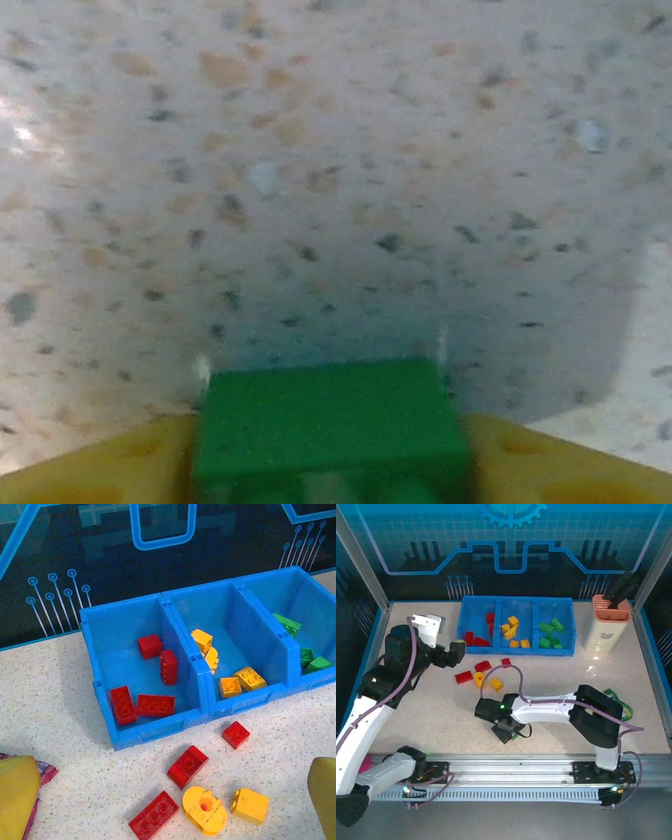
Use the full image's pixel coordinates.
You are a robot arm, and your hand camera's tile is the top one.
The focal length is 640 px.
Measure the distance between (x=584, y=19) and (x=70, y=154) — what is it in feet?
0.206

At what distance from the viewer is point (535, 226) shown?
0.085m

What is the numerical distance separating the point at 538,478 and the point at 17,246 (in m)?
0.067

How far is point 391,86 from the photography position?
0.075 meters

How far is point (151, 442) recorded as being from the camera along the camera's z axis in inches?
3.22

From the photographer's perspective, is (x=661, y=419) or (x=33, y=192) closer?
(x=33, y=192)

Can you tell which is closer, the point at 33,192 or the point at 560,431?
the point at 33,192

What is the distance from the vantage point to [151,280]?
0.270 ft

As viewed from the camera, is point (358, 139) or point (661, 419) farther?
point (661, 419)

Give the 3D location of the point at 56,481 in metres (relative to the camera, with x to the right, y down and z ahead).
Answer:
(-0.031, 0.026, 0.072)

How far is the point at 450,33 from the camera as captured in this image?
2.89 inches

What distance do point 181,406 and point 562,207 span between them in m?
0.059

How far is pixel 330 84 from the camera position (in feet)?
0.244

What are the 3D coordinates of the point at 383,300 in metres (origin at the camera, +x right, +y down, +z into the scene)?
(0.006, 0.006, 0.087)

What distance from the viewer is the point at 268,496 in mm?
74

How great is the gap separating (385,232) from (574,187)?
0.083ft

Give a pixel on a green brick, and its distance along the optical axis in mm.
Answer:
[332, 457], 75 mm

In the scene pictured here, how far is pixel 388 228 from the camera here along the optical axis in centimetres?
8.3
